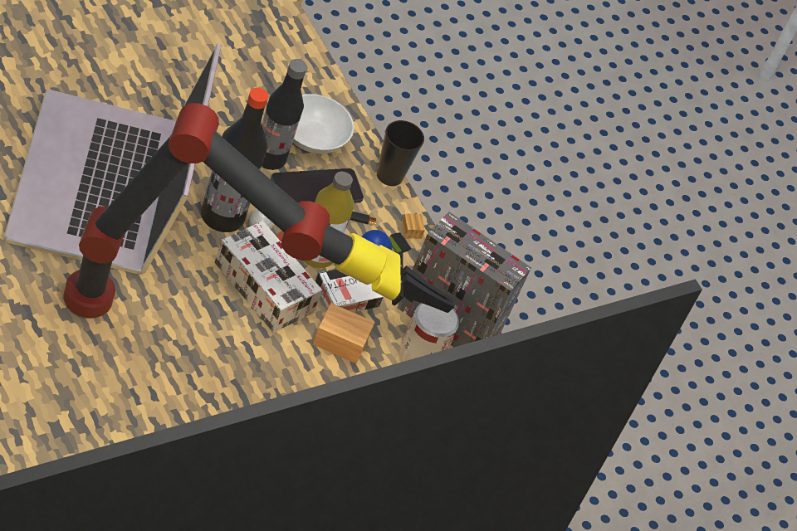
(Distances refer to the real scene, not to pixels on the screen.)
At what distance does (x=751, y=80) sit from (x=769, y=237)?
0.48m

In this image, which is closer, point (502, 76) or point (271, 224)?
point (271, 224)

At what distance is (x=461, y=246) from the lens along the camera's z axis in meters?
3.69

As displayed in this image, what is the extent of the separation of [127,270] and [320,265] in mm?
325

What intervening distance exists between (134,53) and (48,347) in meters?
0.67

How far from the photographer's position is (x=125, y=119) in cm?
393.8

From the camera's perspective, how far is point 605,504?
14.802 feet

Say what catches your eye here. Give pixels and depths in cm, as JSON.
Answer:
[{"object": "box", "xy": [346, 291], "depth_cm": 380.2}, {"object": "bowl", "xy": [323, 125], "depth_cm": 405.4}]

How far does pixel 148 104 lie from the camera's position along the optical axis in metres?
3.99

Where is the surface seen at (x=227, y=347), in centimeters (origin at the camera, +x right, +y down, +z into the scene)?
(-27.3, 13.1, 370.6)

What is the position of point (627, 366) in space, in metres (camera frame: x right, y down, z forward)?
(0.341, 0.150, 3.444)

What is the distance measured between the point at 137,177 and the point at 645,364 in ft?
2.66

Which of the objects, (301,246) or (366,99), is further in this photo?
(366,99)

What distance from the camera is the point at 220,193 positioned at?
3.79 metres

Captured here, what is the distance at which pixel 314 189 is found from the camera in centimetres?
395.1

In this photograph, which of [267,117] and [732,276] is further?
[732,276]

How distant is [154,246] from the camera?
369.4cm

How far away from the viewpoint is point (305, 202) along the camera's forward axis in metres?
3.42
